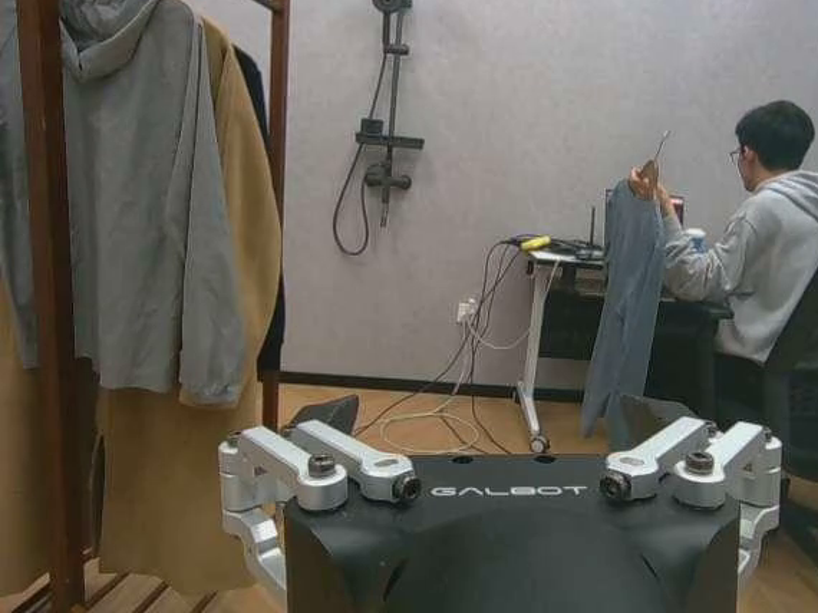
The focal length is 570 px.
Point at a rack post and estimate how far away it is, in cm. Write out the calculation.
Position in the image: (52, 193)
Endpoints: (34, 268), (69, 266)
Size in pixels = √((69 - 34)² + (268 - 266)²) = 35 px
Physical size ≈ 5.7 cm
Depth = focal length · physical size / size in pixels = 570 · 5.7 / 35 = 92.8 cm
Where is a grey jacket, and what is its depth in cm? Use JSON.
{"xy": [158, 317], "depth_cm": 94.5}
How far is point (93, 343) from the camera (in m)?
0.982
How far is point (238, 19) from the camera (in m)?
2.312
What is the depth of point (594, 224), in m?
2.497
